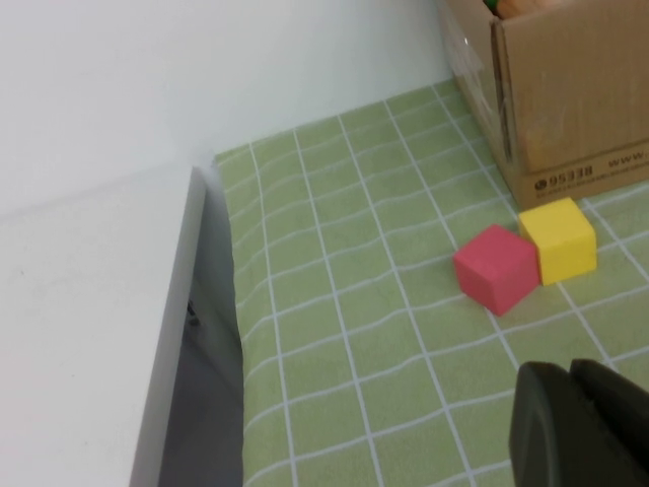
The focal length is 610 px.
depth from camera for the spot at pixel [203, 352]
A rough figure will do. About 83 centimetres
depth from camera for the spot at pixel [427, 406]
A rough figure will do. About 39 centimetres
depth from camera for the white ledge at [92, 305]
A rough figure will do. About 58 centimetres
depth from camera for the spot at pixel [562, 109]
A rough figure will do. About 42 centimetres
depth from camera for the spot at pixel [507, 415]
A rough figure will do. About 37 centimetres
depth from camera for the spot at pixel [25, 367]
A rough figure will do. About 54 centimetres
